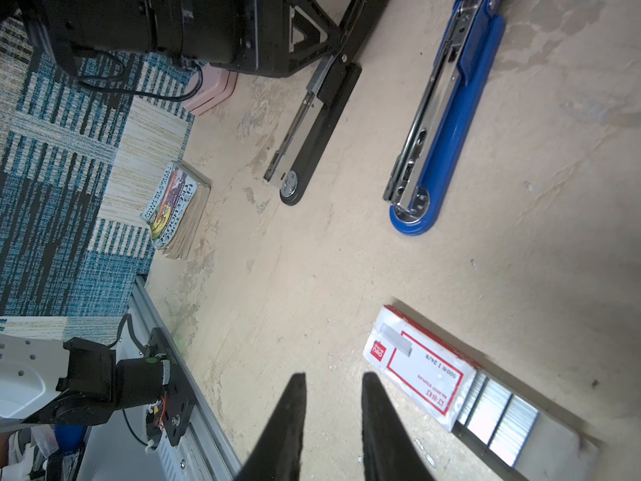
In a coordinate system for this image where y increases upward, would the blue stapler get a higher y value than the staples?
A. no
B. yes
B
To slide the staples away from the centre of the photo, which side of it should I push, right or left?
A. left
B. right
A
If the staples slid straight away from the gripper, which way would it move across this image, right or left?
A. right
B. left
A
